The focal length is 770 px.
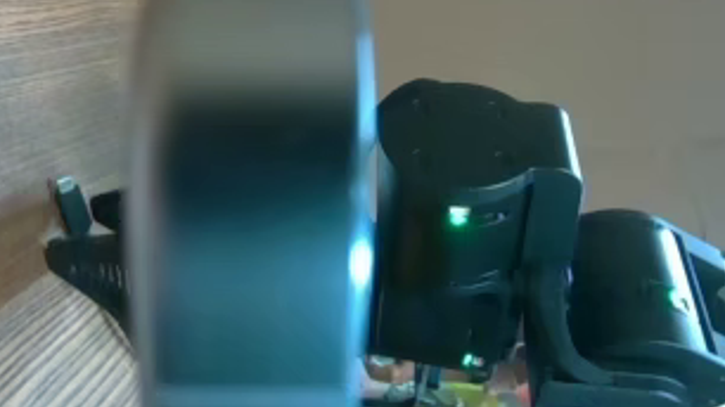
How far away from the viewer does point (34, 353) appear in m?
0.340

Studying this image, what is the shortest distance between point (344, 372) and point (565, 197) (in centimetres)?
22.2

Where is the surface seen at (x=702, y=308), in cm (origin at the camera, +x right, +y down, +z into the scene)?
(13.1, 4.0, 32.0)

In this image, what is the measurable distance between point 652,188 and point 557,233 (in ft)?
2.489

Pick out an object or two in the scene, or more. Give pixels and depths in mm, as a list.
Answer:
- phone (249, 176): 51 mm

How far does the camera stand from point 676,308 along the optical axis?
308 mm

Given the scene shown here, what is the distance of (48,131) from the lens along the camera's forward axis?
35.5cm

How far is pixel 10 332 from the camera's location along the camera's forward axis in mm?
323

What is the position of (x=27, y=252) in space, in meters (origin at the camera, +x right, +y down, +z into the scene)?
(-0.152, 0.022, 0.336)

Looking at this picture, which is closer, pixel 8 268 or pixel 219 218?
pixel 219 218

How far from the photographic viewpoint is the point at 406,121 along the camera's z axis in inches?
10.63

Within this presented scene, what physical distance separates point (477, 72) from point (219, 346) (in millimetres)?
944

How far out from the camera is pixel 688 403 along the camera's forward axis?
307 mm

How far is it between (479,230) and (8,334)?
20.4 cm

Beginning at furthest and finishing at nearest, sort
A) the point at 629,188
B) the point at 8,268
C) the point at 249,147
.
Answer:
the point at 629,188 > the point at 8,268 > the point at 249,147

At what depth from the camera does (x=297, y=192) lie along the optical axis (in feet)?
0.169

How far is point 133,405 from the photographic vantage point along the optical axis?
1.408 feet
